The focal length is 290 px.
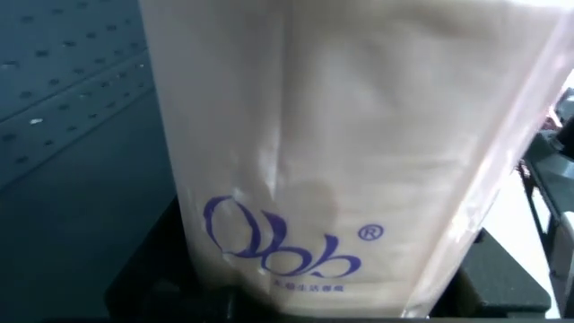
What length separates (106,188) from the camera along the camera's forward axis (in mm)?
258

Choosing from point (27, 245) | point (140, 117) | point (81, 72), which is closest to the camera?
point (27, 245)

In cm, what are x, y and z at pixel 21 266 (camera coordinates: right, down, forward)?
(-18.2, 7.0, 20.1)

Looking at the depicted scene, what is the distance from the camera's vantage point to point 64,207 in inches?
9.31

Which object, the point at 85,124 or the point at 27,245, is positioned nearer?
the point at 27,245

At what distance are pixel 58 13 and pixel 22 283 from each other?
20.5 centimetres

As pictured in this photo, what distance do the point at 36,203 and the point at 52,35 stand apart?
13.5 centimetres

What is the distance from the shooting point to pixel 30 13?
0.711 ft

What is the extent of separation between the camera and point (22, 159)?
236mm

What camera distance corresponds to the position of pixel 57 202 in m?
0.238

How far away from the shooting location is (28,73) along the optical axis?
22.4 cm

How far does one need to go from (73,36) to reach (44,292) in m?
0.204

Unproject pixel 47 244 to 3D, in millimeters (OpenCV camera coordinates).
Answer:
(-176, 58, 216)

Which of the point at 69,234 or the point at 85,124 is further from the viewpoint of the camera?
the point at 85,124

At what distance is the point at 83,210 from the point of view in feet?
0.785

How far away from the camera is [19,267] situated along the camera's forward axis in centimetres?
20.1

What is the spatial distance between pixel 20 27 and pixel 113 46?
0.272 ft

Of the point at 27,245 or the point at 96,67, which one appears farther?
the point at 96,67

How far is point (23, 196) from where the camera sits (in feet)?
0.761

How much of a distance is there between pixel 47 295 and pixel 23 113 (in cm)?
13.9

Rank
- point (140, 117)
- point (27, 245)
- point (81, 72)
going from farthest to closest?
1. point (140, 117)
2. point (81, 72)
3. point (27, 245)

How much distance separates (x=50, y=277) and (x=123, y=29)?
23.6 centimetres

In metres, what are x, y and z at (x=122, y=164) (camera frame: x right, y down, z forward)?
(-0.156, -0.001, 0.280)
